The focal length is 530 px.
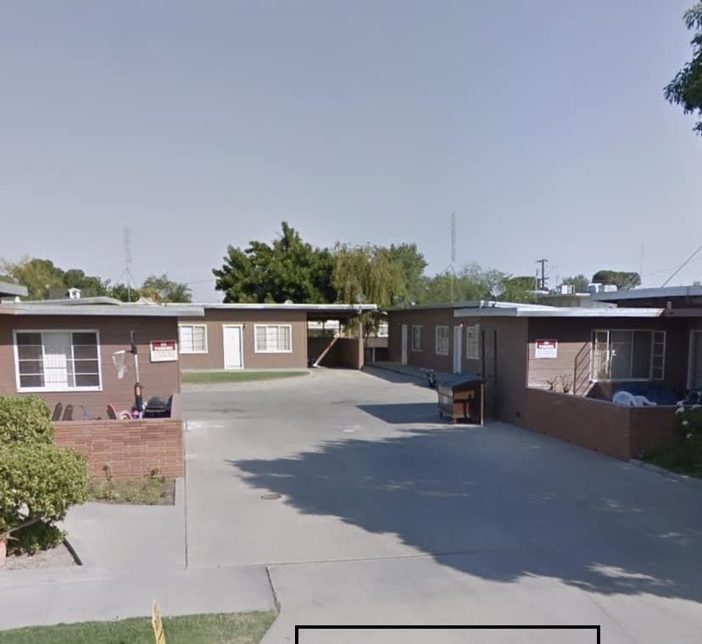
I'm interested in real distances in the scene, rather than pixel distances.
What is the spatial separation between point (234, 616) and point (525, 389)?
9.87 m

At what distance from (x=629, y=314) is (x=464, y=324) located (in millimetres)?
8950

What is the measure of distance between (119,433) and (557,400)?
8.69 meters

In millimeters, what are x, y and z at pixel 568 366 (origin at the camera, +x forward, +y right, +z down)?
(13195, 5384, 1112)

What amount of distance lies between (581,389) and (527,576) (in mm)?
9489

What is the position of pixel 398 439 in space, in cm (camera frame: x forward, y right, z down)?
(1162, 104, 255)

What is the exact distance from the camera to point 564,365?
13.1m

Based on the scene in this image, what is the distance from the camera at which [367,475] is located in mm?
8680

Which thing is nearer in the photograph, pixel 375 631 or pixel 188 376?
pixel 375 631

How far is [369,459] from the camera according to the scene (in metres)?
9.77

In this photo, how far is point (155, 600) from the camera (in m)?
4.55

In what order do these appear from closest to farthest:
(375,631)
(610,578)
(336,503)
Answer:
(375,631) → (610,578) → (336,503)

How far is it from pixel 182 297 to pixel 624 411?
49.6 metres

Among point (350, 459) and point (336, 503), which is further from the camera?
point (350, 459)

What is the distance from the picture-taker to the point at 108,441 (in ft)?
26.7

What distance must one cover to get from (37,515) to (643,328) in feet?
45.3

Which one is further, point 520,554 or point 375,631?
point 520,554

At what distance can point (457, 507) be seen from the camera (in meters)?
7.13

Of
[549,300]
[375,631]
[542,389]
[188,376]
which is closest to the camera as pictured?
[375,631]

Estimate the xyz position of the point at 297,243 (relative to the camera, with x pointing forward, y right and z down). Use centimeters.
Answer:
(3625, -366, -530)

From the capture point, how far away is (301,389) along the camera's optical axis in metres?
20.3

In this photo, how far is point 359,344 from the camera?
27922 millimetres

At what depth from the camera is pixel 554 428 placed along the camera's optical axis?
11.6 metres
